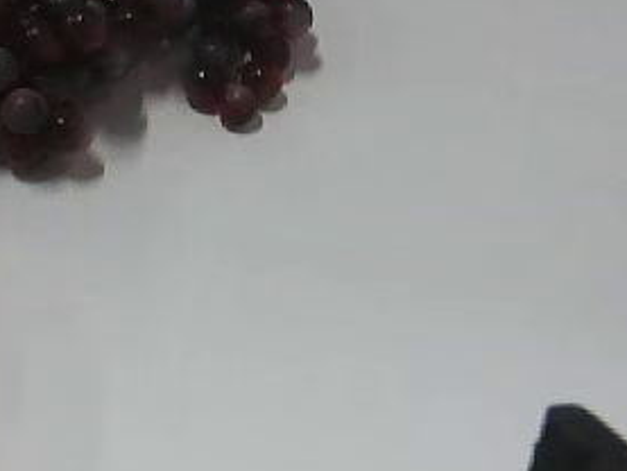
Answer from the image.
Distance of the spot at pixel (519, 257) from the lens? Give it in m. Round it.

0.45 m

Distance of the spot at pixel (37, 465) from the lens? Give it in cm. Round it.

36 cm

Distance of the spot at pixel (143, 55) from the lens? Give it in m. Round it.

0.49 m

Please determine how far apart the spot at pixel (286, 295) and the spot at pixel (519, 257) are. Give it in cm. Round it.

10 cm

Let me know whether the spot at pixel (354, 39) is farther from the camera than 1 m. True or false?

false

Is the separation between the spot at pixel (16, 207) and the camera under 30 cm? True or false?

false

